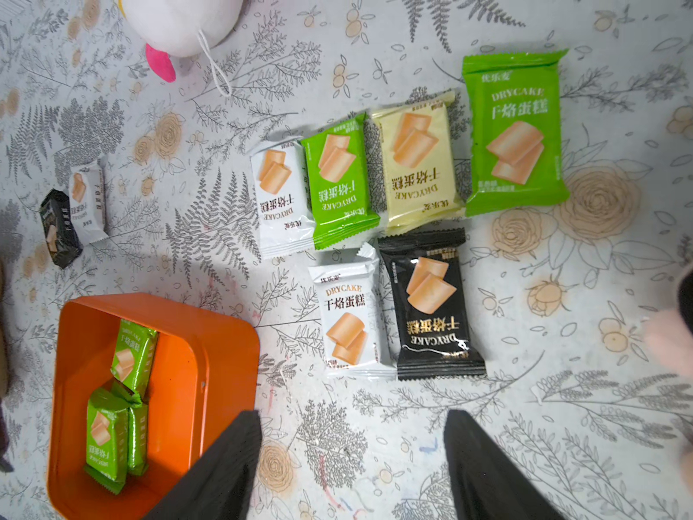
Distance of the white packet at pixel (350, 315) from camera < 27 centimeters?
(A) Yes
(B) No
(A)
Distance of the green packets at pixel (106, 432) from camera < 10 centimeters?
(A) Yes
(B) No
(B)
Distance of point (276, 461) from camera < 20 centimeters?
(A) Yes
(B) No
(B)
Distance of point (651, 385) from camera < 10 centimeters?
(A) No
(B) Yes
(A)
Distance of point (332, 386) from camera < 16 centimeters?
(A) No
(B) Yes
(A)
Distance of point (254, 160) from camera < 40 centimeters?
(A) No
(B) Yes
(B)
